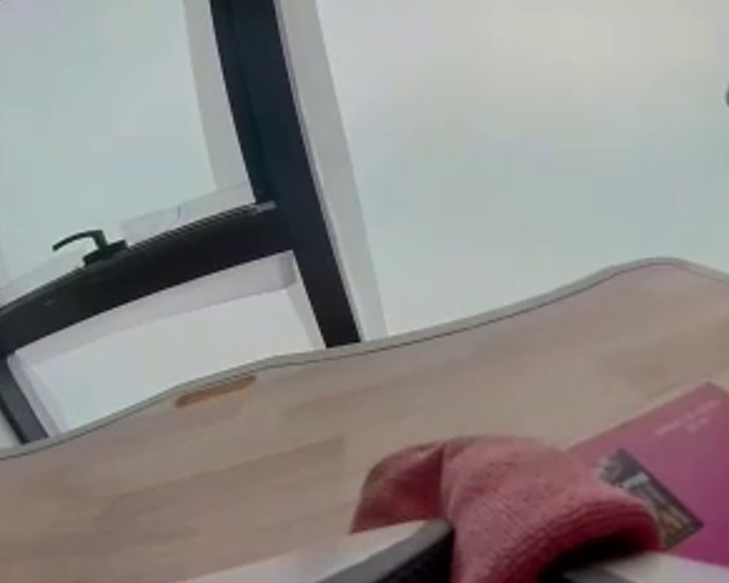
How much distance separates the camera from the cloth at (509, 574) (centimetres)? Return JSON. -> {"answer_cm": 6.2}
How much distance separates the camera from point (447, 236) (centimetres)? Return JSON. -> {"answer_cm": 88.1}
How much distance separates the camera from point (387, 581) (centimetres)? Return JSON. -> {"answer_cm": 6.6}
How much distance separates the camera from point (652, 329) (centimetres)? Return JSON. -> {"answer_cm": 30.4}
